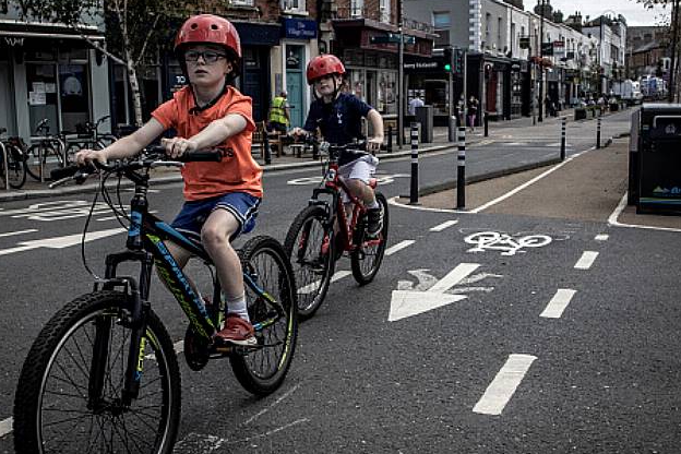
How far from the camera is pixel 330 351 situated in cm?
541

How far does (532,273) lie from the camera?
25.9 feet

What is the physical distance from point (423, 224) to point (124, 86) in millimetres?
15088

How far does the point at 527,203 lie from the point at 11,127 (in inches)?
518

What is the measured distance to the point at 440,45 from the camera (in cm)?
5013

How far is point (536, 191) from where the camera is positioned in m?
14.8

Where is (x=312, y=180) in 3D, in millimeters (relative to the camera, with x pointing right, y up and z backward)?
(-585, 975, -17245)

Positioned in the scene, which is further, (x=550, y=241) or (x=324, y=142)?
(x=550, y=241)

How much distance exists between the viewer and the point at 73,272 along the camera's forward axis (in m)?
7.77

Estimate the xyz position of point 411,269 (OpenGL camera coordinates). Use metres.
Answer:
(0.70, -0.41, -8.07)

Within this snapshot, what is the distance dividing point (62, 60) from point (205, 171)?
1842 cm

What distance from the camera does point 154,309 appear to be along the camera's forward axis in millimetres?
6449

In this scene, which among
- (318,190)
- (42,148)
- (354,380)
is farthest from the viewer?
(42,148)

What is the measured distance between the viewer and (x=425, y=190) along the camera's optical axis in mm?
14307

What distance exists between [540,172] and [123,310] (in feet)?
53.9

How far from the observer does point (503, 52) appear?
5796 cm

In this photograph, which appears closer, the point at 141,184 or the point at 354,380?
the point at 141,184

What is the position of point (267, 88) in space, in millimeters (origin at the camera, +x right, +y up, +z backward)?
(-2522, 4798, -28446)

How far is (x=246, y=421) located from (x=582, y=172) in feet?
50.0

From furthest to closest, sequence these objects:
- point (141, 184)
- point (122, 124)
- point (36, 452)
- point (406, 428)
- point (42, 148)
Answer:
point (122, 124), point (42, 148), point (406, 428), point (141, 184), point (36, 452)

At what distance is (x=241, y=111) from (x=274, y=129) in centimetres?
2128

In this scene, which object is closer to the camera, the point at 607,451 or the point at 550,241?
the point at 607,451

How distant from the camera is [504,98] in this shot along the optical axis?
2324 inches
